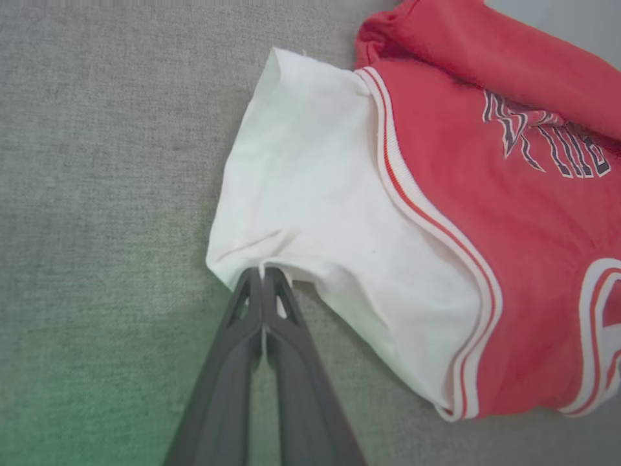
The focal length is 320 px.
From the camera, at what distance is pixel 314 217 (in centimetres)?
12.5

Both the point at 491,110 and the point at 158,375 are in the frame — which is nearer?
the point at 158,375

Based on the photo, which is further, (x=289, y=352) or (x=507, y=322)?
(x=507, y=322)

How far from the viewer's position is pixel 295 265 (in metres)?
0.110

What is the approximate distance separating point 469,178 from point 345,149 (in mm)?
74

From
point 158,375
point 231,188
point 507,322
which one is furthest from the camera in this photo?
point 507,322

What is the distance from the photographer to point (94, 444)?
80 millimetres

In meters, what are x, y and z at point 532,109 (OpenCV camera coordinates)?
(0.153, -0.086, 0.232)

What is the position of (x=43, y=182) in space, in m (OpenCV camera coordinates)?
(-0.086, -0.016, 0.091)

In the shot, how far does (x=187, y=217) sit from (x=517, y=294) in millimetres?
145

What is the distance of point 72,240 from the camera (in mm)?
90

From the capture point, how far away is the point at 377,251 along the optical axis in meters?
0.132

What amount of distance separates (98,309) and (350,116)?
0.406 ft

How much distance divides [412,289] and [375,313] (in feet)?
0.068

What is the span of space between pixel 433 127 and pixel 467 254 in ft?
0.231

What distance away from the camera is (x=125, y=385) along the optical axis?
87 mm

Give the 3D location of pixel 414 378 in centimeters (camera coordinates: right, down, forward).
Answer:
(3.8, 5.4, 12.4)

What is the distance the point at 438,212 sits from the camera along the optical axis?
148 mm

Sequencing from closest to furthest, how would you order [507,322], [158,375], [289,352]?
[289,352], [158,375], [507,322]

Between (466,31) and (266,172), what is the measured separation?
15.5cm

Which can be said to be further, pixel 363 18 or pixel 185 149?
pixel 363 18

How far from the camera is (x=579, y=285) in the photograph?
0.590ft

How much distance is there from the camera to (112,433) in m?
0.082
